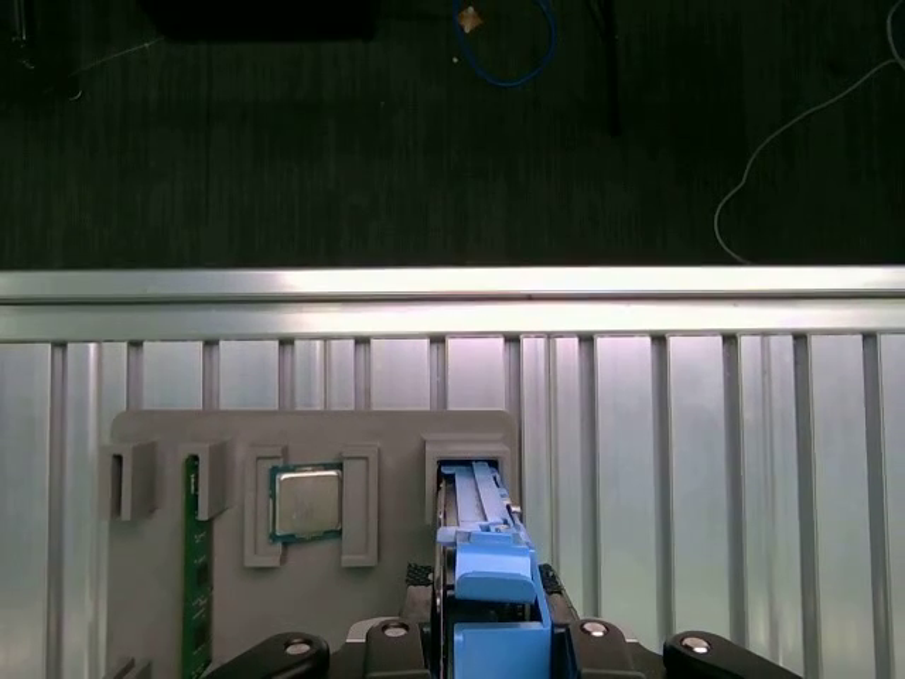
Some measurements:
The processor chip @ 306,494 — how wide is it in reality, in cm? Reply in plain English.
The processor chip @ 306,494 has a width of 3.4cm.
